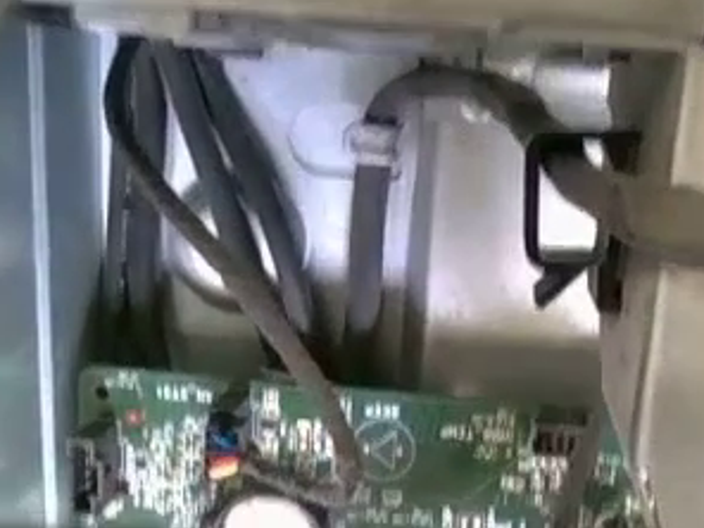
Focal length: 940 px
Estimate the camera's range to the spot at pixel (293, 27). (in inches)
roughly 4.0 inches
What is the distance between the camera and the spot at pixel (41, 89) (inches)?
roughly 6.8 inches
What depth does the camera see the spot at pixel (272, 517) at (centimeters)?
roughly 17.9 centimeters
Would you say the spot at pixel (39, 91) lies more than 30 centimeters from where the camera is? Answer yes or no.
no
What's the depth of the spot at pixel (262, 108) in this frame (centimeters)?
roughly 18.8 centimeters
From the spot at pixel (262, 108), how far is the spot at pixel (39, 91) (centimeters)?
roughly 4.0 centimeters
